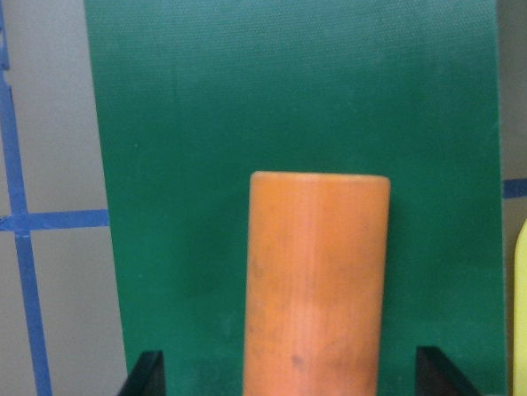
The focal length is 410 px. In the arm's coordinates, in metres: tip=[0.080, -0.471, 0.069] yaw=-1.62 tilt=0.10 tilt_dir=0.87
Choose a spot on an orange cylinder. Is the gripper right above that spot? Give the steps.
Orange cylinder: at (317, 224)
Going straight down, the gripper lands at: (287, 358)
Offset right in the picture ~ 0.010 m
Offset up in the picture ~ 0.055 m
Picture right, in the arm's axes = (cos(yaw), sin(yaw)) = (cos(-1.62), sin(-1.62)) = (-0.049, -0.999)
Picture up, in the arm's axes = (-sin(yaw), cos(yaw)) = (0.999, -0.049)
Move = offset right * picture right + offset up * picture up = 0.010 * (-0.049, -0.999) + 0.055 * (0.999, -0.049) = (0.054, -0.013) m
Goal = tip + move = (0.080, -0.471) + (0.054, -0.013) = (0.134, -0.484) m
Length of the move = sqrt(0.054**2 + (-0.013)**2) = 0.056 m
Lined up (within 0.02 m)? 0.056 >= 0.02, so no
